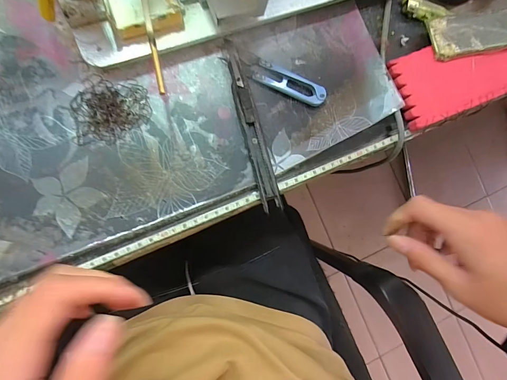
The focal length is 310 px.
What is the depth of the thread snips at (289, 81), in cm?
29.4
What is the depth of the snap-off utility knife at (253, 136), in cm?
28.4
